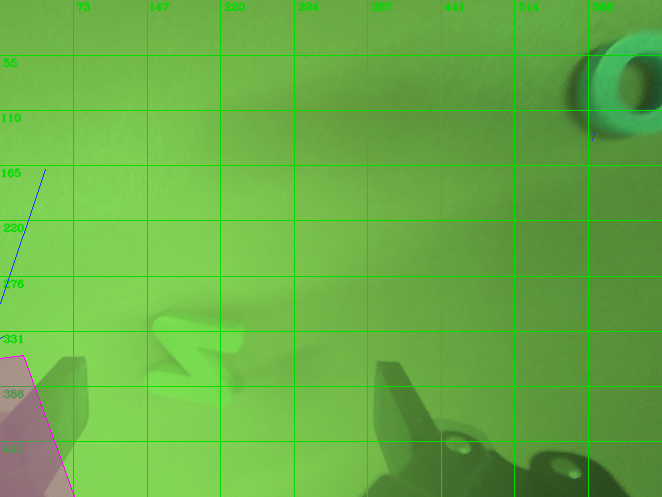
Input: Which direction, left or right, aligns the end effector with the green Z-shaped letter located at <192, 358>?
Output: left
